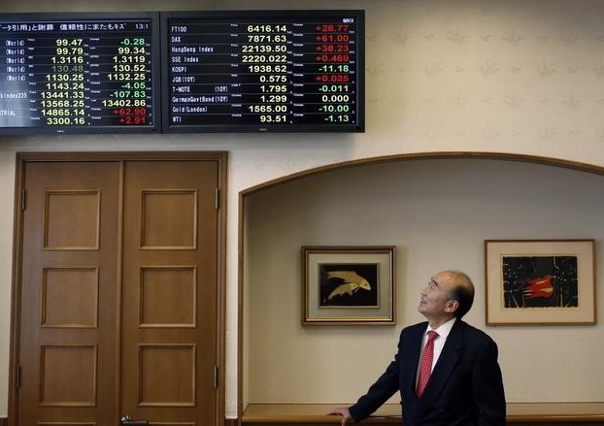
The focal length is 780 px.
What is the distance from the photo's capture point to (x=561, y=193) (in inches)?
183

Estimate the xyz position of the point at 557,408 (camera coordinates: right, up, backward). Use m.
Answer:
(1.43, -1.09, -4.31)

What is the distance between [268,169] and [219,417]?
1.32 m

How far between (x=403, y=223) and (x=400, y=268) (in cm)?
27

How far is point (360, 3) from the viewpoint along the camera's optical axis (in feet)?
13.8

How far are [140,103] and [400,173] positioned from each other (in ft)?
5.22

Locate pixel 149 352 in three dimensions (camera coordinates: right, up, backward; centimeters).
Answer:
(-80, -73, -405)

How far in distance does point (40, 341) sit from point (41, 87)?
132 cm

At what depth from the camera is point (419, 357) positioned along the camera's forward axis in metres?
3.53

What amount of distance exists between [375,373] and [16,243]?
214 centimetres

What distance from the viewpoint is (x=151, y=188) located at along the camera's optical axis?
413 centimetres

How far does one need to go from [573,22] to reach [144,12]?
7.52 ft

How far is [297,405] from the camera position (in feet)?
14.6

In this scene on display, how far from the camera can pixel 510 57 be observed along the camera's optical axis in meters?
4.17

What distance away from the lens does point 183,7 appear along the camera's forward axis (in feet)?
13.8

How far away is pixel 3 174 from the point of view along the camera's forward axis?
416 centimetres

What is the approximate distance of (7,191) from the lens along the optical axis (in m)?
4.16

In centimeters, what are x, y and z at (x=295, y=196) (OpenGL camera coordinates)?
(-4, 10, -462)
